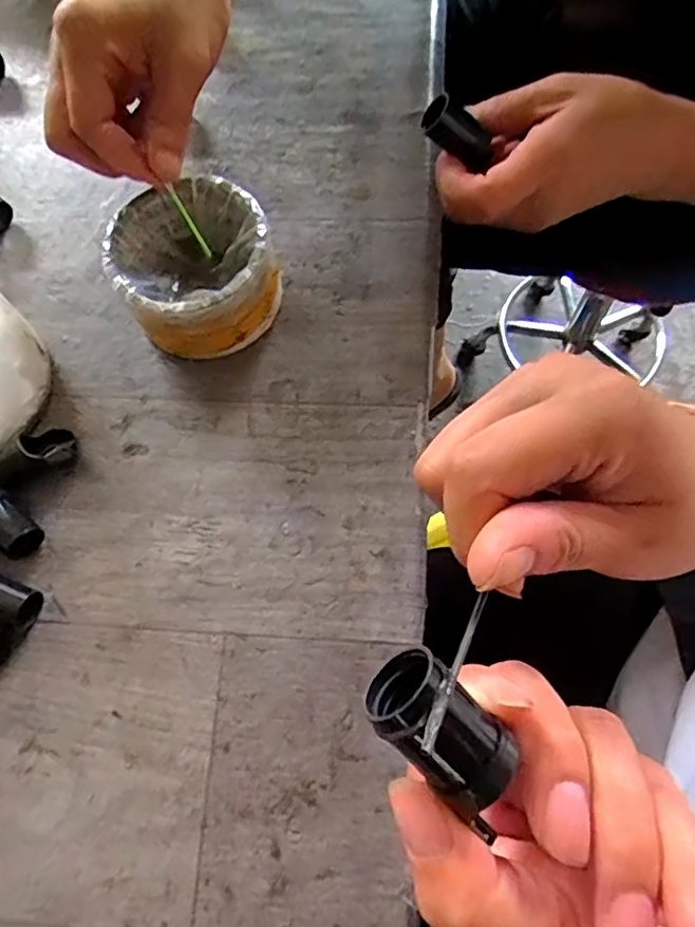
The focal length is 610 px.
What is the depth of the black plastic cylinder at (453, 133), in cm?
31.6
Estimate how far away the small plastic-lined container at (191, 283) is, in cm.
34.0
